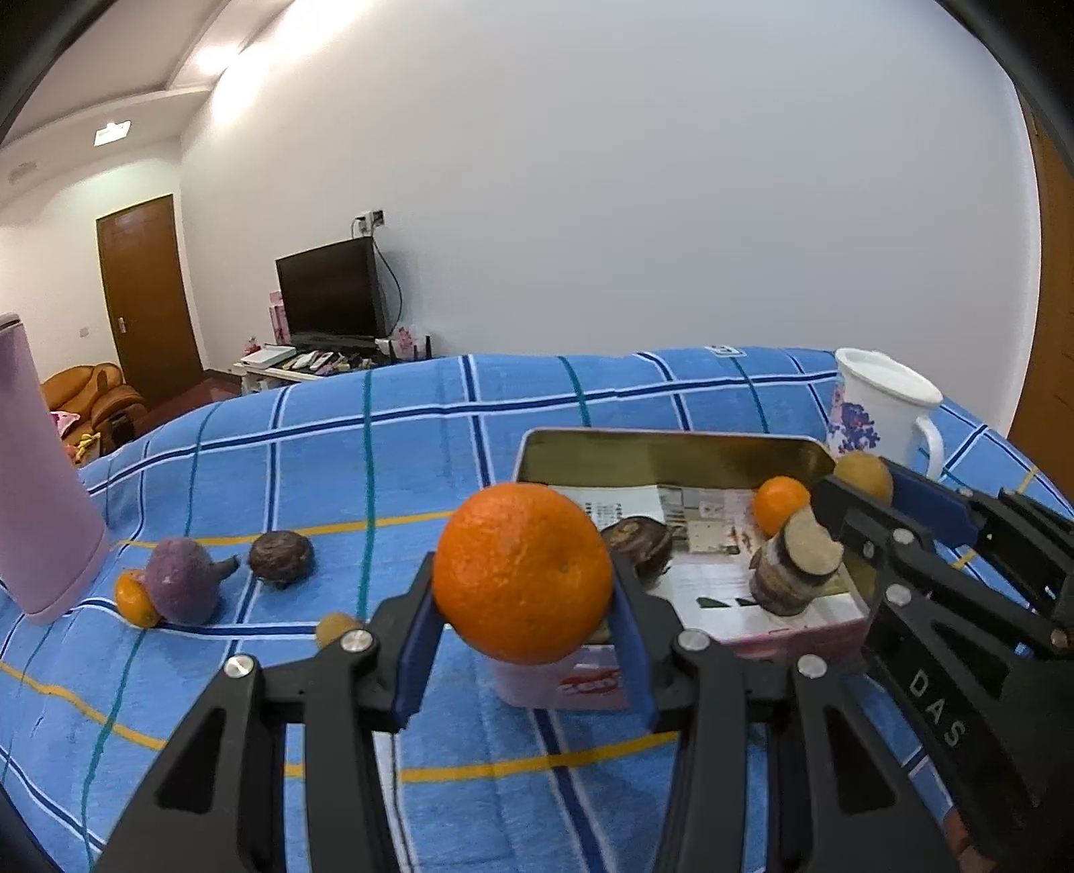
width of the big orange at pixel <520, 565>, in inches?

about 1.7 in

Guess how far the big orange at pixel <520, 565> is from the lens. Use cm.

about 8.6 cm

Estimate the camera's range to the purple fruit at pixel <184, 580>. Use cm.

about 15.3 cm

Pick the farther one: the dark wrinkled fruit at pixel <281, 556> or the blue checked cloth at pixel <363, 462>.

the blue checked cloth

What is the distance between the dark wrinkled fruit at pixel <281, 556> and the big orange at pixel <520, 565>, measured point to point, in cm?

about 17.3 cm

